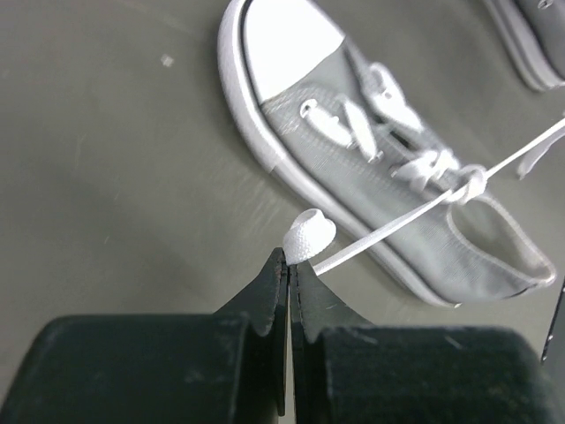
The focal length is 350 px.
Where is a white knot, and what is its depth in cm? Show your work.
Pixel: (311, 234)
Endpoints: (286, 257), (325, 218)
Size in pixels = √((325 - 286)² + (257 - 218)²) = 55 px
Real size ≈ 1.9 cm
Depth = focal length × real size / size in pixels = 350 × 1.9 / 55 = 12.1 cm
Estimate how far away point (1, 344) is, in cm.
15.5
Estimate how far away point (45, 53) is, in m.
0.173
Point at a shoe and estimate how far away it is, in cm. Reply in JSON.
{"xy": [324, 117], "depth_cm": 19.1}
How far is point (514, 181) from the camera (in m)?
0.330
